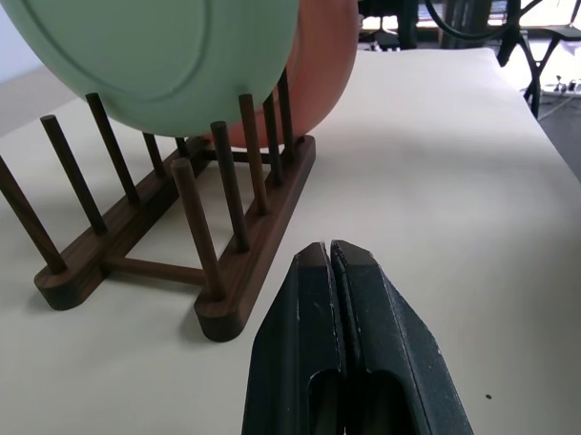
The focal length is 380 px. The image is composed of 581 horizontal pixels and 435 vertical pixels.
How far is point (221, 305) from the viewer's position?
0.195 metres

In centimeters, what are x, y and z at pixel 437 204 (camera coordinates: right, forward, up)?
(10.9, 27.8, 0.9)

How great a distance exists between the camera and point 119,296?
22.8cm

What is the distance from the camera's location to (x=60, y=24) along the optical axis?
233 mm

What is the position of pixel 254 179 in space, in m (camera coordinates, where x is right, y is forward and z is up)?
(-0.024, 0.250, 0.025)

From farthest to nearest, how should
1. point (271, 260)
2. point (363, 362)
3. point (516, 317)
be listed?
1. point (271, 260)
2. point (516, 317)
3. point (363, 362)

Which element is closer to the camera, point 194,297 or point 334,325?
point 334,325

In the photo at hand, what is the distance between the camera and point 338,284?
3.05 inches

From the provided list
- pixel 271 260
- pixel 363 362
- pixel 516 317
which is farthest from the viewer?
pixel 271 260

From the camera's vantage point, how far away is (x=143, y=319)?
21.1 centimetres

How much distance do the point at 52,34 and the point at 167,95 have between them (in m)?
0.084

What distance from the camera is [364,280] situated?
7.5 cm

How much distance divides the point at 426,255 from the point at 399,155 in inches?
5.34

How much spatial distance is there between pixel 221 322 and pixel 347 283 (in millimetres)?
131

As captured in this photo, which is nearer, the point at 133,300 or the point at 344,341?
the point at 344,341

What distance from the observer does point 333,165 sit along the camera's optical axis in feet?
1.117

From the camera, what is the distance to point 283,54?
0.711 ft

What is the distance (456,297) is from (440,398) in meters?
0.164

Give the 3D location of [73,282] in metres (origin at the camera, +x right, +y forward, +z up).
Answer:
(-0.130, 0.224, -0.039)

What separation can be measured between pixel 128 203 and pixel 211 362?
159 millimetres

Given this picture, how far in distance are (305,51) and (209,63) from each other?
0.289 feet

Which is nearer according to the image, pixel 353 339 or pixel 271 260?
pixel 353 339

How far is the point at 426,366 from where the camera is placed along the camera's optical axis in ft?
0.201
